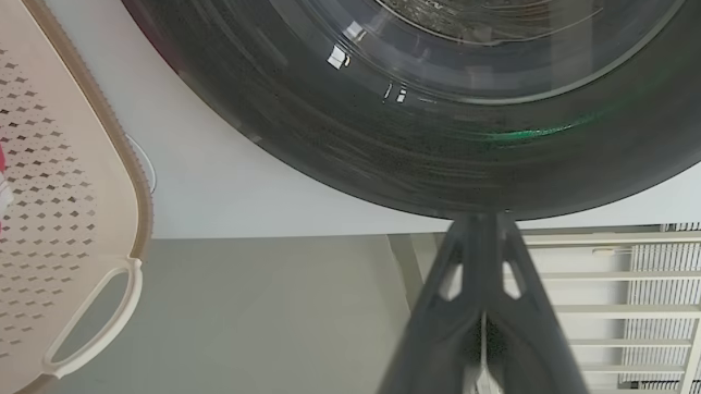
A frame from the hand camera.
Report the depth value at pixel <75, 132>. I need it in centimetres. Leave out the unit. 49
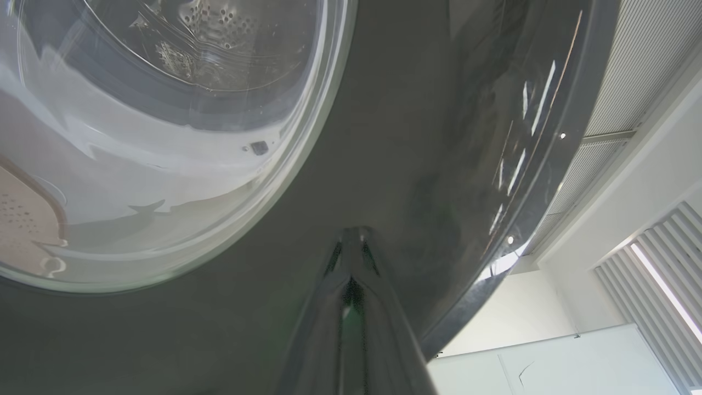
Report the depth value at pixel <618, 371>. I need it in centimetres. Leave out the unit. 120
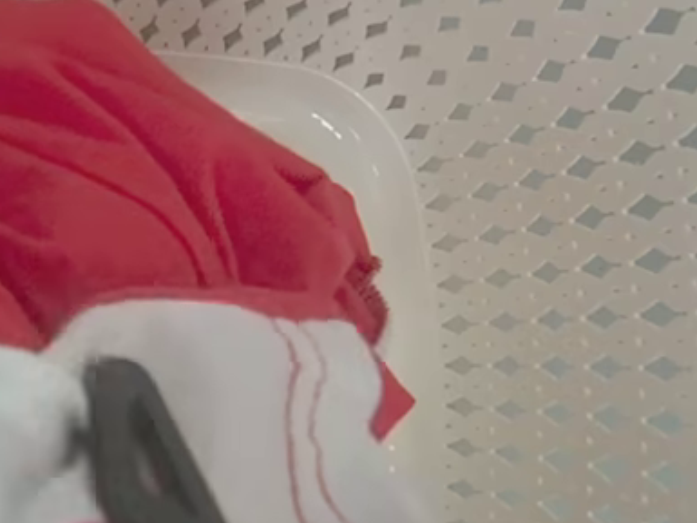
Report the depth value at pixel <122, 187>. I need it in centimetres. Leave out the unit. 15
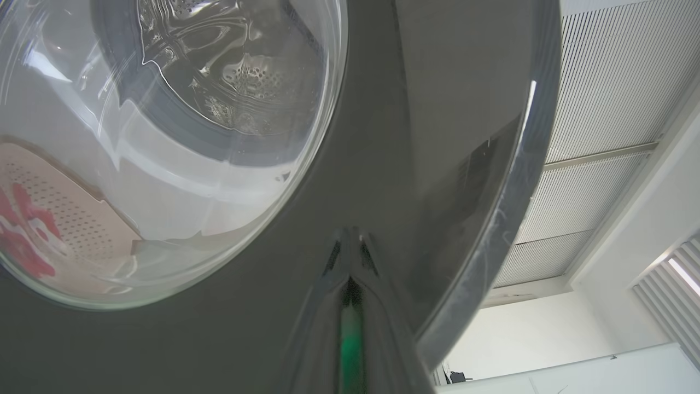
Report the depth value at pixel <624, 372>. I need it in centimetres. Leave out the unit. 116
